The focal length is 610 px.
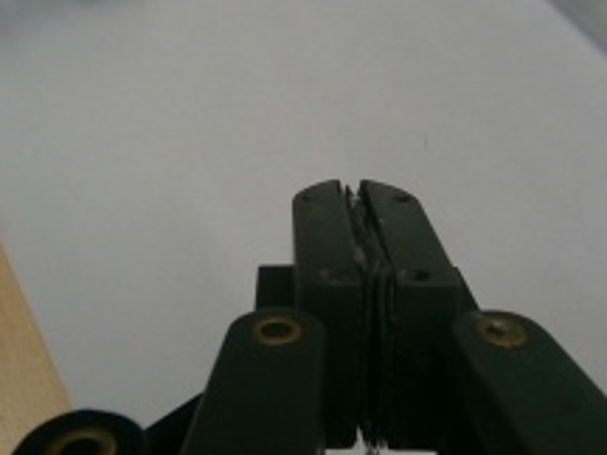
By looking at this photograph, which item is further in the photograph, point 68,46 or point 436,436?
point 68,46

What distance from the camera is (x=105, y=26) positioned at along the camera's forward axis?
0.753 ft

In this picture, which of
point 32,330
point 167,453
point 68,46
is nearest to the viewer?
point 167,453

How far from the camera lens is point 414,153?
0.203 m

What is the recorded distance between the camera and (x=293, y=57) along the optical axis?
220 mm

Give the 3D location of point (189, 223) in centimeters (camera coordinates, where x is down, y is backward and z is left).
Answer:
(-0.2, -19.9, 3.7)

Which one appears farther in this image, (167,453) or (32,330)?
(32,330)

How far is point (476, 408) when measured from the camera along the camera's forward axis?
0.212 feet

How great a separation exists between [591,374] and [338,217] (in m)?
0.119

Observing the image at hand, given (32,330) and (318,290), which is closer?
(318,290)

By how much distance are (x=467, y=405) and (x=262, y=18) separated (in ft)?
0.626

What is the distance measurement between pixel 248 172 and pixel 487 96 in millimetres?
86

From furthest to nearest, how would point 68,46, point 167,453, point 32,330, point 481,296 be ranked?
point 68,46
point 32,330
point 481,296
point 167,453

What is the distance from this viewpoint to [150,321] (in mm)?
188

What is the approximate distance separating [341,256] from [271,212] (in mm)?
117

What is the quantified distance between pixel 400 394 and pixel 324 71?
0.158 meters

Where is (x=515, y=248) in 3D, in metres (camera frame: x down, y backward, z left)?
(0.006, -0.189, -0.065)

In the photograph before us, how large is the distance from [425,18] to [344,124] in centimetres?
5.4

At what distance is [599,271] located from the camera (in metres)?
0.185

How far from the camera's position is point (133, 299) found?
191 mm

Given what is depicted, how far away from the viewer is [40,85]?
8.72 inches

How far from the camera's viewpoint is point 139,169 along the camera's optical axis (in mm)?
207

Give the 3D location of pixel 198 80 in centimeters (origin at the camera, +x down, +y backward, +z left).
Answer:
(-5.3, -21.9, 3.8)
